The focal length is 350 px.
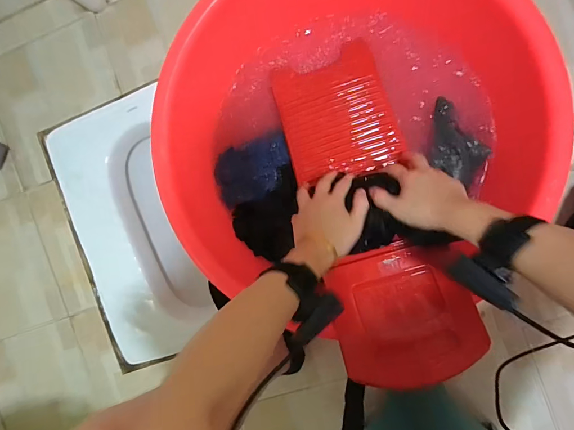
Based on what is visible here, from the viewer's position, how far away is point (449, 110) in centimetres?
61.5

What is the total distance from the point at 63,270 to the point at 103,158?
0.27 m

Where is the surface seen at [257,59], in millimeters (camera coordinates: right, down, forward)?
(-55, -291, 665)

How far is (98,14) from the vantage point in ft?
2.50

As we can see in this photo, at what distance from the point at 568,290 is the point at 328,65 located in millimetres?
528

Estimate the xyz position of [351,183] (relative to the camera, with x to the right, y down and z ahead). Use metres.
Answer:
(0.093, -0.045, 0.514)

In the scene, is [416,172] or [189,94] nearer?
[416,172]

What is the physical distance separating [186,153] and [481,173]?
501mm

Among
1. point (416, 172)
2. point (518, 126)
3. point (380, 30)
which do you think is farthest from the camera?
point (380, 30)

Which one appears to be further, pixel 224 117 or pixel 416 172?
pixel 224 117

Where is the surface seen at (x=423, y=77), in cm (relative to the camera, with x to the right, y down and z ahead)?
(24.2, -24.4, 63.0)

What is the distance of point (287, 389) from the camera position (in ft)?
2.36

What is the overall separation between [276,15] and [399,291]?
0.52 m

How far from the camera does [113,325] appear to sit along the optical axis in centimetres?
78.7

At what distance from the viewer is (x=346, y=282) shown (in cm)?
51.5

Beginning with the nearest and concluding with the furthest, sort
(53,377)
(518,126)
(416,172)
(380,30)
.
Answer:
(416,172) < (518,126) < (380,30) < (53,377)

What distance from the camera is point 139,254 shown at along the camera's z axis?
0.78 meters

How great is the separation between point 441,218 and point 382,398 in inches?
16.92

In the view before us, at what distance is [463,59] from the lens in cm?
58.9

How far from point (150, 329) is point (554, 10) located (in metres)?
1.00

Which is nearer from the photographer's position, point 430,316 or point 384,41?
point 430,316

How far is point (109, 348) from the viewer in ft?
2.58

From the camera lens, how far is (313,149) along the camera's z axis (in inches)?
24.38
